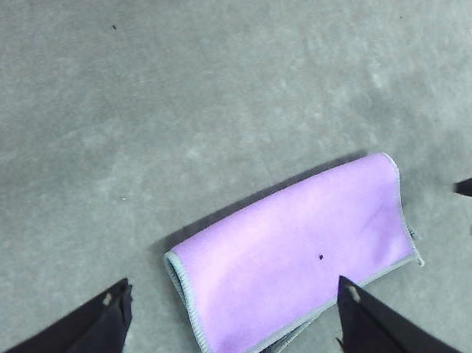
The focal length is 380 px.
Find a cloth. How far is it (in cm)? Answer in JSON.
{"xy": [254, 276], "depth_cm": 30.3}
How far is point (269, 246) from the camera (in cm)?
31.4
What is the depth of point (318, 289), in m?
0.335
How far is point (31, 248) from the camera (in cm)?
24.6
